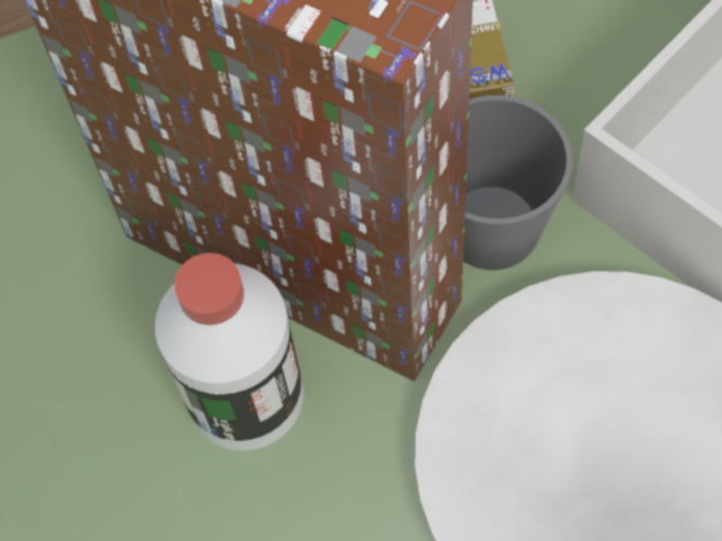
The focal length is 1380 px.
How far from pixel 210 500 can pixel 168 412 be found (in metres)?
0.06

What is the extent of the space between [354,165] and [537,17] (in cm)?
32.2

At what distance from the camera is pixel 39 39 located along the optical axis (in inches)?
33.55

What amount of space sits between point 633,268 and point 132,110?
0.30 meters

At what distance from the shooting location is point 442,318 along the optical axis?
73.0cm

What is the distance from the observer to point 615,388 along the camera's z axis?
2.386 feet

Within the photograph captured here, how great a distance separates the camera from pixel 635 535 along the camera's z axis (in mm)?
692

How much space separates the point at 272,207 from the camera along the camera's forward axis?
0.64m

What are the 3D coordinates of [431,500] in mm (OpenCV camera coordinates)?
(35, 115, 690)

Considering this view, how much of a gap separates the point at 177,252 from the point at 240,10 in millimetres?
278

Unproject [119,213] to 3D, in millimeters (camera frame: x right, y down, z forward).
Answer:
(-132, -31, 757)

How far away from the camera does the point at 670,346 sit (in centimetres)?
73.1

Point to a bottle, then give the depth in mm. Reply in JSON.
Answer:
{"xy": [230, 352], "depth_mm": 634}

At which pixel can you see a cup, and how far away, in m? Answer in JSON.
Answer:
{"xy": [510, 179], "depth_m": 0.776}

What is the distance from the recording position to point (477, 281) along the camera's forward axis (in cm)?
76.3

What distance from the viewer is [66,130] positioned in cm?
82.1
